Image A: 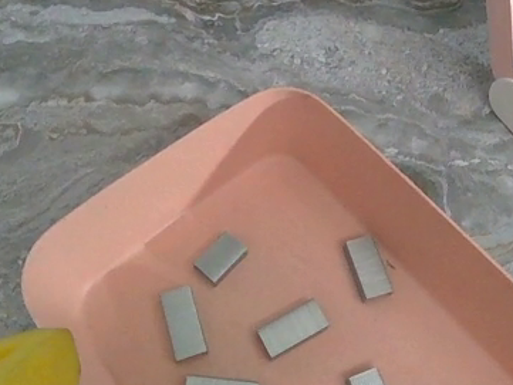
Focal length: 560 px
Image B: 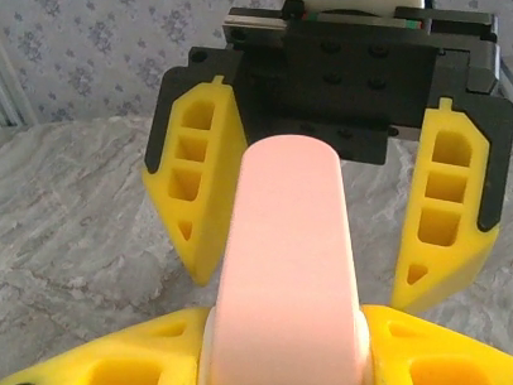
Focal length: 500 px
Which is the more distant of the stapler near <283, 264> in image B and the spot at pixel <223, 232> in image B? The spot at pixel <223, 232> in image B is the farther one.
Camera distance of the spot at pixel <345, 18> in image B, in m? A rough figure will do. Its depth is about 0.17 metres.
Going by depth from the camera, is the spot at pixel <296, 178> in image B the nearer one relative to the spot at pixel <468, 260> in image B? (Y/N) Y.
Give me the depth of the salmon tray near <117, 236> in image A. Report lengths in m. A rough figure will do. About 0.22 metres.
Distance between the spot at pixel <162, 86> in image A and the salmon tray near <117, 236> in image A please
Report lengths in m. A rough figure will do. Looks like 0.09 metres.
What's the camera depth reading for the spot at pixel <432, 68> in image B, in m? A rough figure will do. Close to 0.16 metres.
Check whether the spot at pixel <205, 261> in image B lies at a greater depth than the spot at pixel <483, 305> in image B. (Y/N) N.
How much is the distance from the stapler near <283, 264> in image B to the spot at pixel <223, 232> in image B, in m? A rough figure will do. I get 0.09 metres.
